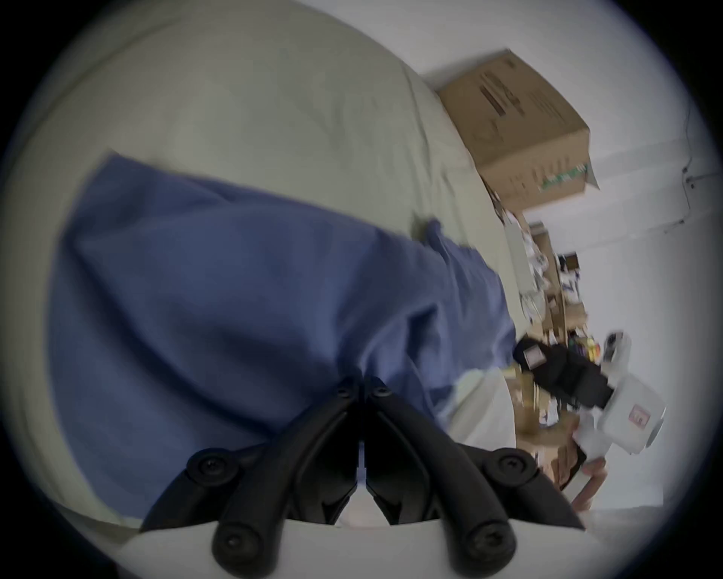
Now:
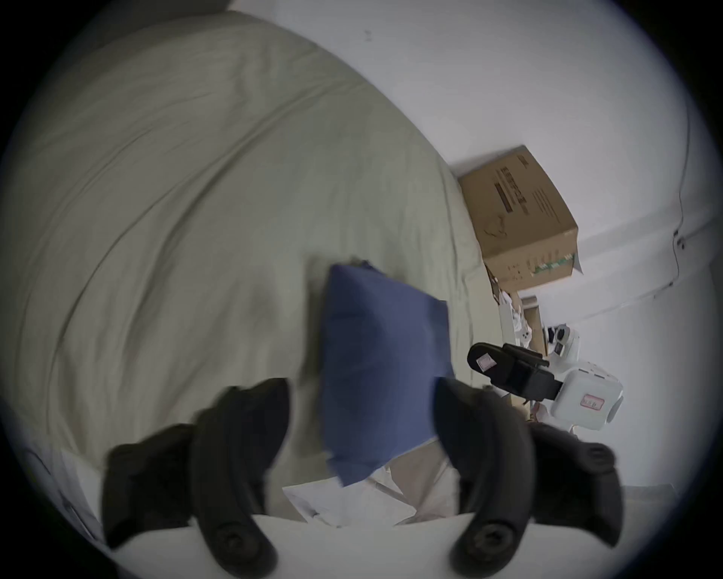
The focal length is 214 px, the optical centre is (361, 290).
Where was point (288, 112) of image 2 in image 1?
out of view
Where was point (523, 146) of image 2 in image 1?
[507, 50]
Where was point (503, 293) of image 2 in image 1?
[507, 213]
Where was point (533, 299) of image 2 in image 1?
[541, 225]
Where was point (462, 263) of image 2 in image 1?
[443, 155]
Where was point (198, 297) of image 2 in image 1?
out of view
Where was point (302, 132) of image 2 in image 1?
out of view
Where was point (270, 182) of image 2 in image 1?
out of view
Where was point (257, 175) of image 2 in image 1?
out of view
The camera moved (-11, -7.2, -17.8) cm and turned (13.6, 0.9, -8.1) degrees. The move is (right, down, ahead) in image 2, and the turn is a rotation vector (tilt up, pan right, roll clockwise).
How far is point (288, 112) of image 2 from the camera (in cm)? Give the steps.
Match in image 1: out of view, so can't triangulate
Depth by eye: about 23.7 cm
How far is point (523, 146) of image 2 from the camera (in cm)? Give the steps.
Match in image 1: (507, 50)
Lens distortion: too large to triangulate
Depth by eye: about 81.2 cm
